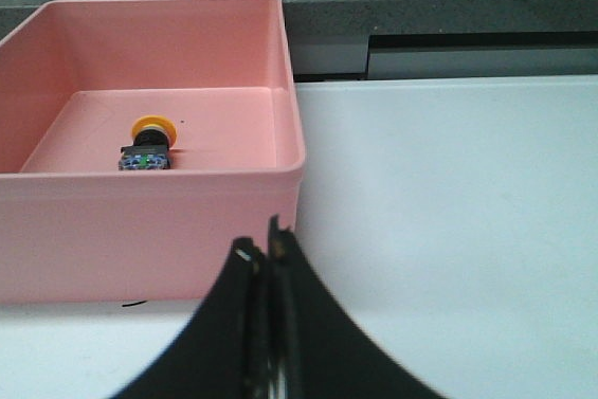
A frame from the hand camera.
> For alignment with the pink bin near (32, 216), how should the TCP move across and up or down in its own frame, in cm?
12.3cm to the left, 6.9cm down
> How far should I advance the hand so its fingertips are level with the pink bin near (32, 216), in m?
0.147m
